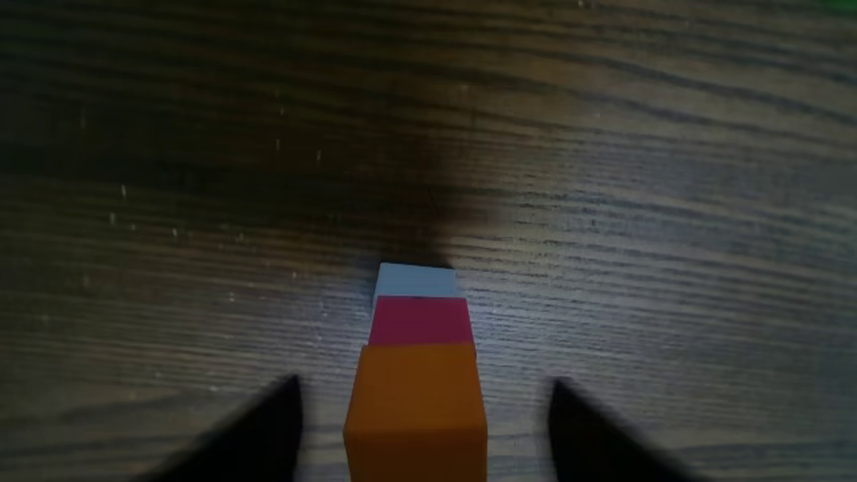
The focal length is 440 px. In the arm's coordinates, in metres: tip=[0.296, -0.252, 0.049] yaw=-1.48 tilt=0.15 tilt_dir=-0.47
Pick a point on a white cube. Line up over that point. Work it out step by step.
White cube: pixel (417, 280)
Spot straight below the gripper: (420, 402)
Error right in the picture ~ 0.001 m
Error up in the picture ~ 0.009 m
Picture right, in the arm's axes = (cos(yaw), sin(yaw)) = (cos(-1.48), sin(-1.48)) = (0.091, -0.996)
Picture up, in the arm's axes = (-sin(yaw), cos(yaw)) = (0.996, 0.091)
Move = error right * picture right + error up * picture up = 0.001 * (0.091, -0.996) + 0.009 * (0.996, 0.091) = (0.009, 0.000) m
Target = tip + move = (0.296, -0.252) + (0.009, 0.000) = (0.305, -0.252) m
Distance to move = sqrt(0.009**2 + 0.000**2) = 0.009 m
Lined up to begin with (within 0.02 m)? 0.009 < 0.02, so yes
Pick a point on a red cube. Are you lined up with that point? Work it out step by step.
Red cube: pixel (422, 322)
Spot straight below the gripper: (420, 402)
Error right in the picture ~ 0.001 m
Error up in the picture ~ 0.013 m
Picture right, in the arm's axes = (cos(yaw), sin(yaw)) = (cos(-1.48), sin(-1.48)) = (0.091, -0.996)
Picture up, in the arm's axes = (-sin(yaw), cos(yaw)) = (0.996, 0.091)
Move = error right * picture right + error up * picture up = 0.001 * (0.091, -0.996) + 0.013 * (0.996, 0.091) = (0.013, 0.000) m
Target = tip + move = (0.296, -0.252) + (0.013, 0.000) = (0.309, -0.252) m
Distance to move = sqrt(0.013**2 + 0.000**2) = 0.013 m
Lined up (within 0.02 m)? 0.013 < 0.02, so yes
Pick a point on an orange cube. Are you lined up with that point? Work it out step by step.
Orange cube: pixel (417, 410)
Spot straight below the gripper: (420, 402)
Error right in the picture ~ 0.000 m
Error up in the picture ~ 0.011 m
Picture right, in the arm's axes = (cos(yaw), sin(yaw)) = (cos(-1.48), sin(-1.48)) = (0.091, -0.996)
Picture up, in the arm's axes = (-sin(yaw), cos(yaw)) = (0.996, 0.091)
Move = error right * picture right + error up * picture up = 0.000 * (0.091, -0.996) + 0.011 * (0.996, 0.091) = (0.011, 0.001) m
Target = tip + move = (0.296, -0.252) + (0.011, 0.001) = (0.307, -0.251) m
Distance to move = sqrt(0.011**2 + 0.001**2) = 0.011 m
Lined up (within 0.02 m)? 0.011 < 0.02, so yes
